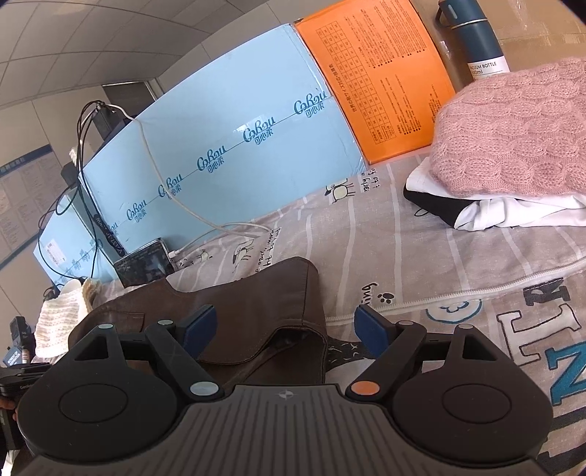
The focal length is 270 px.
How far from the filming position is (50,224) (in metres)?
0.518

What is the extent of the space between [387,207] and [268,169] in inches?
8.34

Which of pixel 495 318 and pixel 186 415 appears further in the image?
pixel 495 318

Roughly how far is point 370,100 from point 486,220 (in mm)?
310

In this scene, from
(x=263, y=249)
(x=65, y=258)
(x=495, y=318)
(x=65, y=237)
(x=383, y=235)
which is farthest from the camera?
(x=65, y=258)

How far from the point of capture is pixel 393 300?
0.543ft

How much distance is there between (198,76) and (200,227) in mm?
248

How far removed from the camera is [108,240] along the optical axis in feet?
1.691

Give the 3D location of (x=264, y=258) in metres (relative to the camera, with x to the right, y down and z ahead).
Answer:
(-0.020, 0.016, 0.301)

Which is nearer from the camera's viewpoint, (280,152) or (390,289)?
(390,289)

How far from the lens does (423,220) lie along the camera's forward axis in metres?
0.218

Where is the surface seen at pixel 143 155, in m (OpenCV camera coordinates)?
(-0.231, -0.146, 0.393)

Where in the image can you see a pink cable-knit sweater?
(513, 135)

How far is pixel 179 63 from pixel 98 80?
4.687 feet

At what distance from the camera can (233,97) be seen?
35.7cm

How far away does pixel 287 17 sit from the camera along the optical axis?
2.800m

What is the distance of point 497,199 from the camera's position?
0.157 metres

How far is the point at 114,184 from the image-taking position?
41.5cm
